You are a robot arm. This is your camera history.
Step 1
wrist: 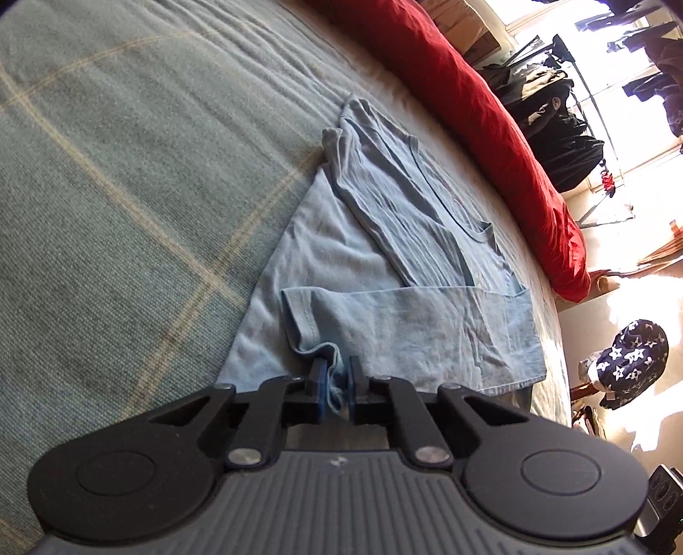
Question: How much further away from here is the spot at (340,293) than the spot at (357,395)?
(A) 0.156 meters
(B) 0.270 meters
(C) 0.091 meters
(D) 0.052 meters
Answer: (C) 0.091 meters

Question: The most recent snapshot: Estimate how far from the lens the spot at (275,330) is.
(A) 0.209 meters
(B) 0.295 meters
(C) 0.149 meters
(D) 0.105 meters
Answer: (C) 0.149 meters

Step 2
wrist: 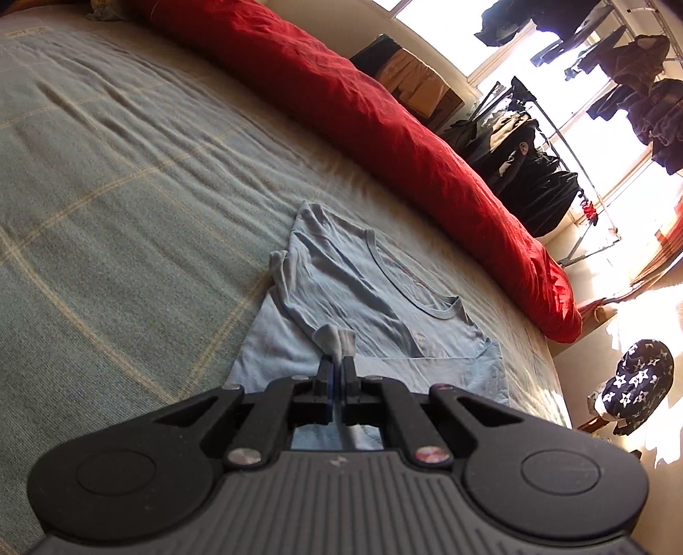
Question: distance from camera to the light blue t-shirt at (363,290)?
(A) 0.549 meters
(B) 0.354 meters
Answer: (B) 0.354 meters

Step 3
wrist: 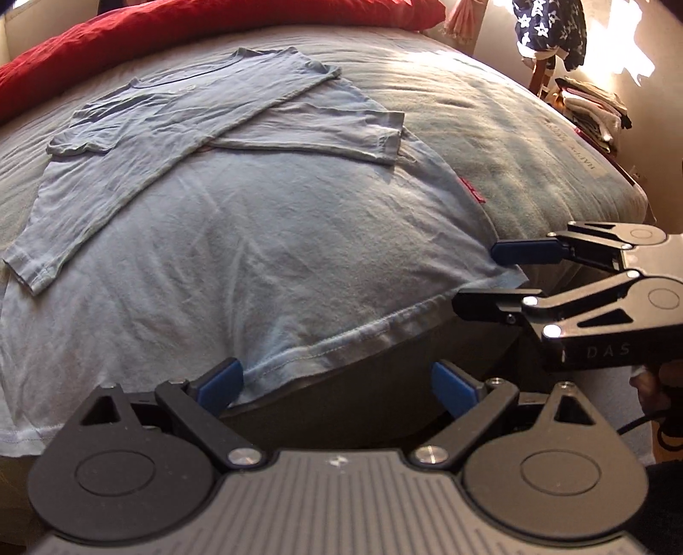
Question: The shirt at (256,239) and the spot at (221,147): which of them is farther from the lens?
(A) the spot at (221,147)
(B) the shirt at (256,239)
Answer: (A) the spot at (221,147)

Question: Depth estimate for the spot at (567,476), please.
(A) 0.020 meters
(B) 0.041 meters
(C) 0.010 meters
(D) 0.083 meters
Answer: (B) 0.041 meters

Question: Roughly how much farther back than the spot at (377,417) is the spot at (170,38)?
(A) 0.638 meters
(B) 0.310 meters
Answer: (B) 0.310 meters

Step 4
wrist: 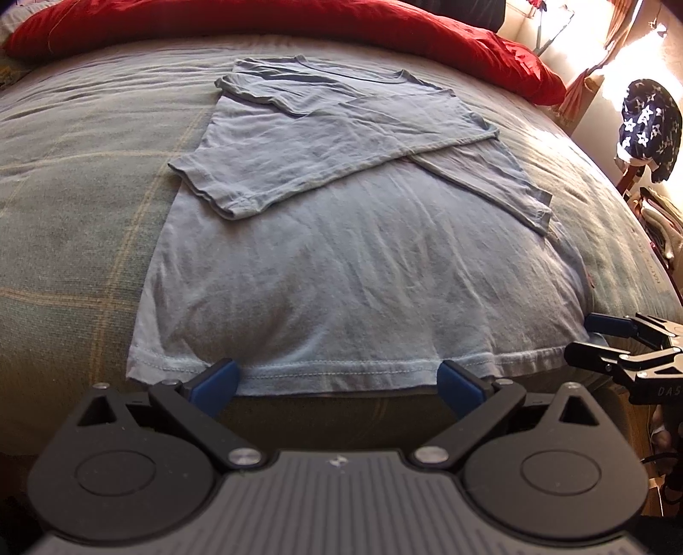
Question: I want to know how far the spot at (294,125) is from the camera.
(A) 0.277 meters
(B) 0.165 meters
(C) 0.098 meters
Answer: (A) 0.277 meters

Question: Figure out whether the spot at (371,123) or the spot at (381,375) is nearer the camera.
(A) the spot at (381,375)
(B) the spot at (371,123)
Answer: (A) the spot at (381,375)

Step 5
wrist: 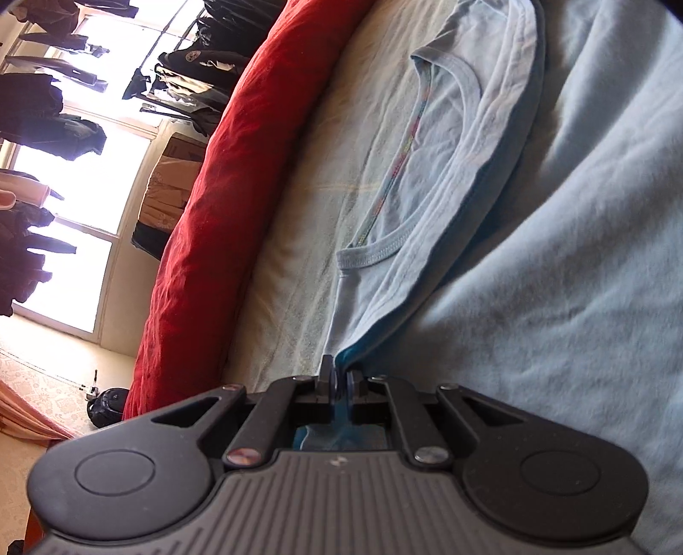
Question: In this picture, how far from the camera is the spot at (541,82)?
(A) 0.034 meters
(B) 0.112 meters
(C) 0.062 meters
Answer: (B) 0.112 meters

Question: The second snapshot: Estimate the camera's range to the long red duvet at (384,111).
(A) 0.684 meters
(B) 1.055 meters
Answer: (A) 0.684 meters

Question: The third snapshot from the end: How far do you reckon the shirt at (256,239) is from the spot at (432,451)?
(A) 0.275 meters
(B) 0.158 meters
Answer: (B) 0.158 meters

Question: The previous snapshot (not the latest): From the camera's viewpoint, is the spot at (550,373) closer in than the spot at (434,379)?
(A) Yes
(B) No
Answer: (B) No

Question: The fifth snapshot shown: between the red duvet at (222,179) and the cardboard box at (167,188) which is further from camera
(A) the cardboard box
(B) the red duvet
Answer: (A) the cardboard box

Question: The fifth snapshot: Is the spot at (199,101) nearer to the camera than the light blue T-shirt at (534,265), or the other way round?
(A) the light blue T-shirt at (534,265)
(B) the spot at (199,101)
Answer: (A) the light blue T-shirt at (534,265)

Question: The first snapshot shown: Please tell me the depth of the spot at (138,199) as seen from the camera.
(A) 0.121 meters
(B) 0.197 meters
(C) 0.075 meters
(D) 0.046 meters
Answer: (A) 0.121 meters

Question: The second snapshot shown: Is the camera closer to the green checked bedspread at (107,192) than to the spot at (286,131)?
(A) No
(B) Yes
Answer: (B) Yes

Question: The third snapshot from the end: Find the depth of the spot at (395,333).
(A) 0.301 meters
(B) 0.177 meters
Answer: (B) 0.177 meters

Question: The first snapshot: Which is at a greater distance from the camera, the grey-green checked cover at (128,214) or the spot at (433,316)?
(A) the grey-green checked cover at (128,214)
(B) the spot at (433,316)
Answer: (B) the spot at (433,316)

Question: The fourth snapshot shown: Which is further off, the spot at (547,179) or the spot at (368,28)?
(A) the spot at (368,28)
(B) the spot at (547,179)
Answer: (A) the spot at (368,28)

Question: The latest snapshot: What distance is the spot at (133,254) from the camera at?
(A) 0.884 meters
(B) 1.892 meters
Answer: (B) 1.892 meters

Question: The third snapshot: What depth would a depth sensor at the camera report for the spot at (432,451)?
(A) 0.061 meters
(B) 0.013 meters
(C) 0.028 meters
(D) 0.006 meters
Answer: (A) 0.061 meters

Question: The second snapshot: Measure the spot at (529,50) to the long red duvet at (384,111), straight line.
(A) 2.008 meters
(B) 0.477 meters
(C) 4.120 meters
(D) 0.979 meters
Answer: (A) 2.008 meters

